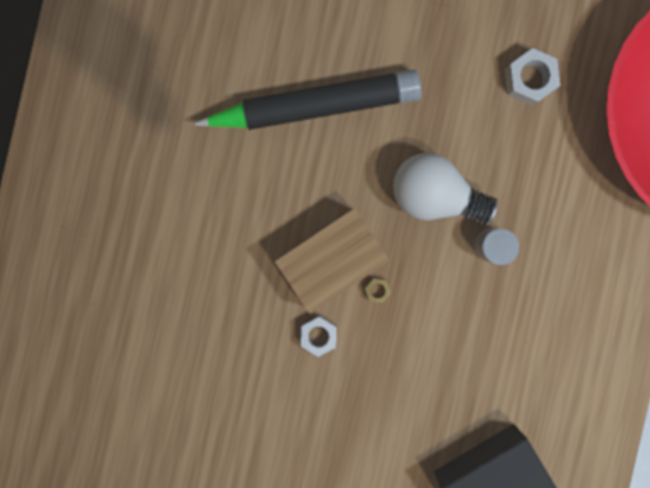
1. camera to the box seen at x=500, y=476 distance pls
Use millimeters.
Roughly 365 mm from the viewpoint.
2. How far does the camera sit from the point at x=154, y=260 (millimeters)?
Depth: 392 mm.
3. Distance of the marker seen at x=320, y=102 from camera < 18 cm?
No.
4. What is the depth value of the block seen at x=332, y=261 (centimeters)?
Estimated at 36.7 cm.
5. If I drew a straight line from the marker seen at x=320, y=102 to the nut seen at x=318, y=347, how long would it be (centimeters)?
I get 13.6 cm.
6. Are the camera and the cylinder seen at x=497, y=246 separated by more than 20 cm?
Yes.
